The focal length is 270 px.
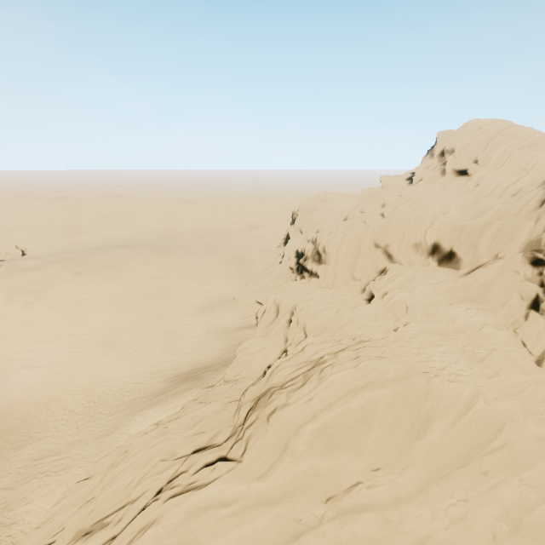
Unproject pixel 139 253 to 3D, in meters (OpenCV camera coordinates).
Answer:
(-26.46, -3.80, 54.09)

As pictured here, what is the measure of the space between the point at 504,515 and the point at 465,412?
3.37 m

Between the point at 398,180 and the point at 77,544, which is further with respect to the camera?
the point at 398,180

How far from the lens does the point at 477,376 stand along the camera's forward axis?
1455 cm

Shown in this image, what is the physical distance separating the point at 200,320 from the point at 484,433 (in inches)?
1263

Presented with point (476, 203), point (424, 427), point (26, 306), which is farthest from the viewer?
point (26, 306)

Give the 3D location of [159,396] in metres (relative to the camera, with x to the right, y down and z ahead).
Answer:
(-10.45, 11.47, 25.23)

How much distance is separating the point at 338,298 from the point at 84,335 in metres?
29.0

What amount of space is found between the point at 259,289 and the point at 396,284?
2335cm

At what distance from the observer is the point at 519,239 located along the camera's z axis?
21.2m

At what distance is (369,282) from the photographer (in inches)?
1043

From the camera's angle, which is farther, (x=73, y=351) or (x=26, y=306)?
(x=26, y=306)

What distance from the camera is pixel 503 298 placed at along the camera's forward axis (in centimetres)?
2109

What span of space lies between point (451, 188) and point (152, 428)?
34679 millimetres

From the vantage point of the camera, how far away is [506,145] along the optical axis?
27844 mm

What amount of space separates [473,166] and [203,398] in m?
34.5

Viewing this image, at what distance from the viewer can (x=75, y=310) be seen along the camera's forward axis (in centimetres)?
3406

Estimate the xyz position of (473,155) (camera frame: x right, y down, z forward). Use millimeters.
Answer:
(21987, -12783, 29750)

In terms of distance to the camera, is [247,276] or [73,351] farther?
[247,276]

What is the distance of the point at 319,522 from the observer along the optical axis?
10.1 metres

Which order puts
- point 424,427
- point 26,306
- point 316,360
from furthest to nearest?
point 26,306 > point 316,360 > point 424,427

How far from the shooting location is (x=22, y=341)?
95.0 feet

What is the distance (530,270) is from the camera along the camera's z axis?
2044cm
